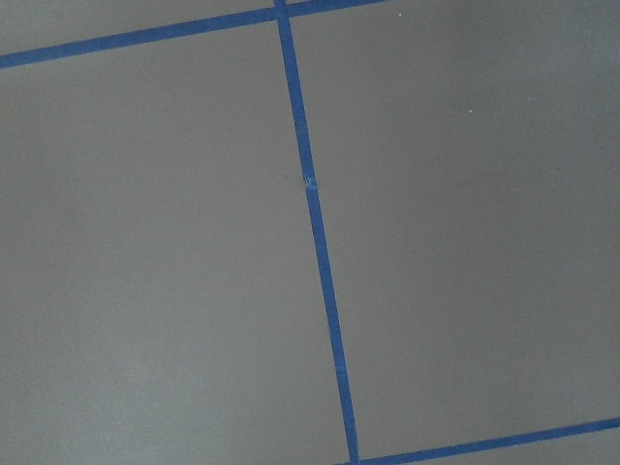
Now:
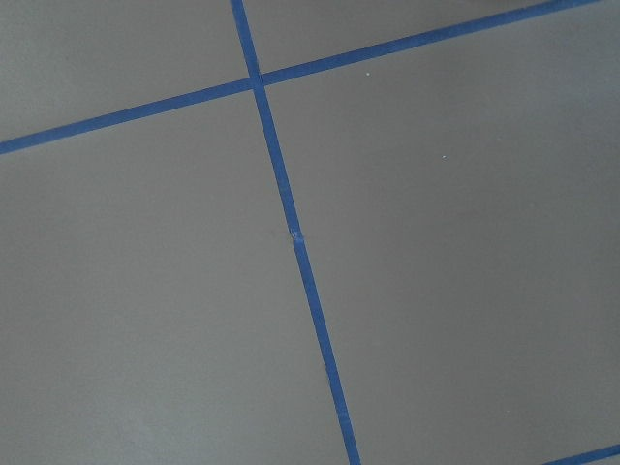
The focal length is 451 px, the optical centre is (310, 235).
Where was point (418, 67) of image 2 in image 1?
[454, 12]
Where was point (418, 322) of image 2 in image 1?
[426, 281]
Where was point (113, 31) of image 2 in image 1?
out of view
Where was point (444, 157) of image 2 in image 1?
[471, 112]
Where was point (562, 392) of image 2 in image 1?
[562, 363]
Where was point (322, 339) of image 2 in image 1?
[326, 291]
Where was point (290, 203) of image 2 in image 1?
[306, 147]
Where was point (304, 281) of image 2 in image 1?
[314, 230]
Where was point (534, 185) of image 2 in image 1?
[560, 150]
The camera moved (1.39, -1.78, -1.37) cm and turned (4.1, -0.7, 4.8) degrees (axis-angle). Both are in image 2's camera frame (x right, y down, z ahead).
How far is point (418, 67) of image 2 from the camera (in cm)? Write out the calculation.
Same point in image 1: (454, 12)
Lens distortion: small
Without the rotation = (454, 12) rotated by (-4.1, 0.7, -4.8) degrees = (438, 39)
Parallax in y = 39 - 67 = -28 px
Pixels from centre = 39 - 235 = -196 px
Depth = (focal length · move down - pixels from centre · move ahead) / parallax = (451 · (-1.78) - (-196) · (-1.37)) / (-28) = (-802.78 - 268.52) / (-28) = -1071.3 / (-28) = 38.3 cm
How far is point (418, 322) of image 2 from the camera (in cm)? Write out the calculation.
Same point in image 1: (426, 281)
Lens distortion: small
Without the rotation = (426, 281) rotated by (-4.1, 0.7, -4.8) degrees = (438, 304)
Parallax in x = 438 - 418 = 20 px
Pixels from centre = 438 - 310 = 128 px
Depth = (focal length · move right - pixels from centre · move ahead) / parallax = (451 · 1.39 - 128 · (-1.37)) / 20 = (626.89 - (-175.36)) / 20 = 802.25 / 20 = 40.1 cm
